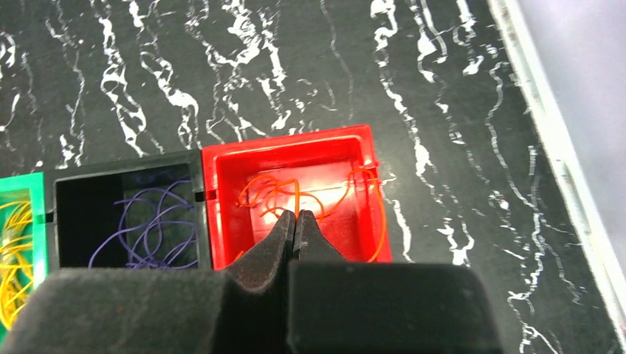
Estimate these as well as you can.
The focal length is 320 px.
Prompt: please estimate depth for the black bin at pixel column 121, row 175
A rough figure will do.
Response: ~24 cm

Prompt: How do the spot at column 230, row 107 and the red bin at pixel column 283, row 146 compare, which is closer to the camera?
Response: the red bin at pixel column 283, row 146

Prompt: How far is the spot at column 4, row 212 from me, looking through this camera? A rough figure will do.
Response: ~30 cm

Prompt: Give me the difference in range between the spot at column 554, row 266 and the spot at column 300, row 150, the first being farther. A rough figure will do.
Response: ~4 cm

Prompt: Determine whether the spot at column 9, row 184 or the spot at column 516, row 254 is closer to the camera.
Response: the spot at column 9, row 184

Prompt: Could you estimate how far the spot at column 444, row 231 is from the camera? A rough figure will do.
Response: ~29 cm

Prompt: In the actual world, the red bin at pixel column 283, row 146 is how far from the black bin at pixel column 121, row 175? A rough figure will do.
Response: ~13 cm

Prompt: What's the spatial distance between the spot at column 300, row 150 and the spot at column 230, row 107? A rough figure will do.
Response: ~11 cm

